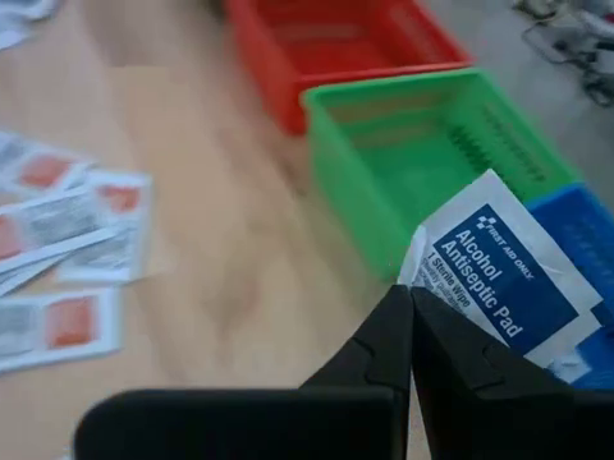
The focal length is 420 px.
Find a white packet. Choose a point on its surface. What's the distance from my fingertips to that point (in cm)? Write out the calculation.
Where the fingertips would meet: at (410, 303), depth ≈ 10.9 cm
White packet: at (21, 331), depth ≈ 16.7 cm
Forward = object depth - fingertip depth = 16.7 - 10.9 = 5.8 cm
Right of the fingertips ≈ -15.2 cm
Down from the fingertips ≈ 2.2 cm
Total distance = √(forward² + right² + down²) = √(5.8² + (-15.2)² + 2.2²) = 16.4 cm
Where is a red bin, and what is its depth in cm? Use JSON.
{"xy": [314, 44], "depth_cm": 34.3}
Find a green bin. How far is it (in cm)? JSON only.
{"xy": [411, 133], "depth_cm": 31.2}
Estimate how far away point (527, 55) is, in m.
2.611
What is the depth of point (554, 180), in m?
0.279
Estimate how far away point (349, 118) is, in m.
0.257
